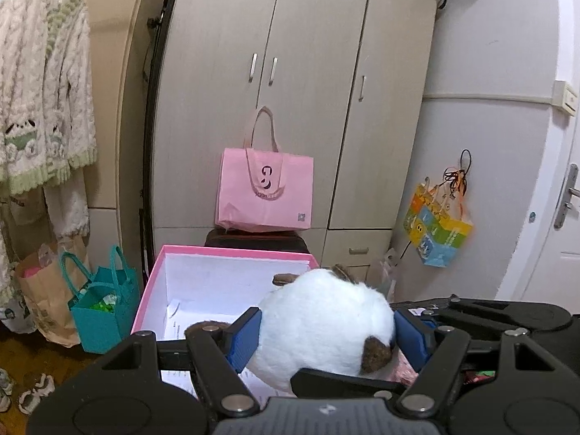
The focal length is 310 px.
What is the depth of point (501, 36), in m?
0.765
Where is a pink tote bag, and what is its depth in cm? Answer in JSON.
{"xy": [265, 189], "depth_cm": 98.6}
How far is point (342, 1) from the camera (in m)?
0.890
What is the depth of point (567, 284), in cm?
95.4
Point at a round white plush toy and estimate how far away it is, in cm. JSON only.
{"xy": [329, 323], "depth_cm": 13.5}
